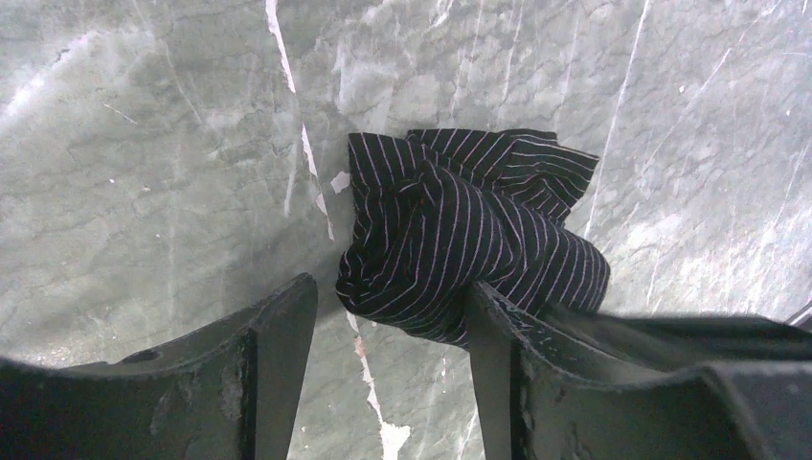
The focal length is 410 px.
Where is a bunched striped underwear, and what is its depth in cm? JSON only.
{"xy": [469, 245], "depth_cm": 13.5}
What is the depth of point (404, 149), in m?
0.15
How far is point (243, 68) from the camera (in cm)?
12.5
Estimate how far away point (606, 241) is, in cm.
23.0
